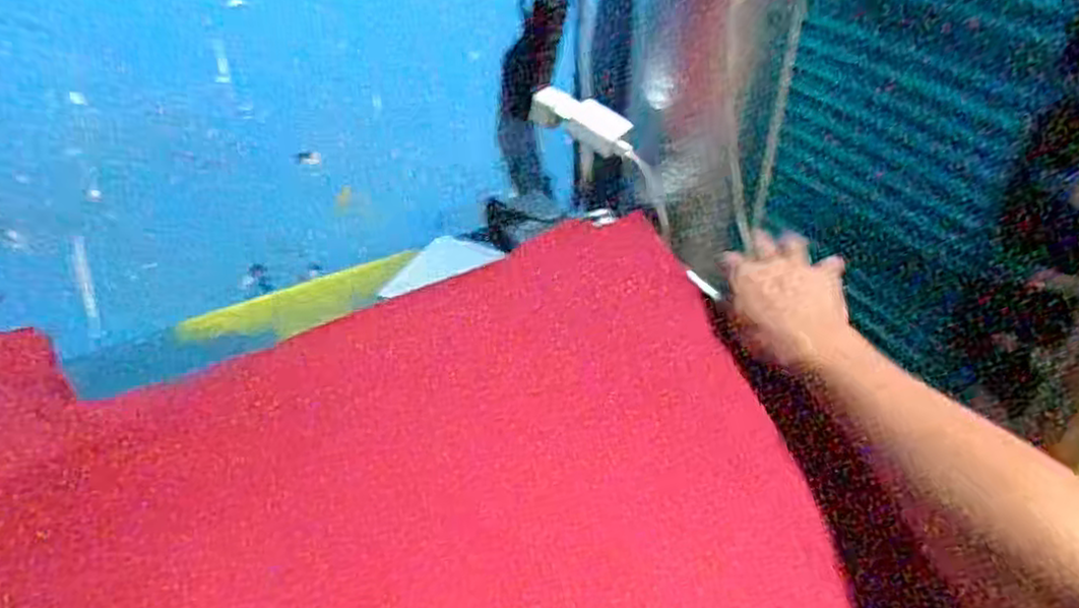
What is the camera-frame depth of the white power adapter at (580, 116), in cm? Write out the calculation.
Edges: (532, 99), (632, 148)
True span across the view ~ 12.2 cm
Span in pixels = sqrt((632 - 532)**2 + (148 - 99)**2) = 111 px
Focal length ~ 760 px
Distance from the camera = focal length * true span / span in pixels = 760 * 12.2 / 111 = 83.5 cm
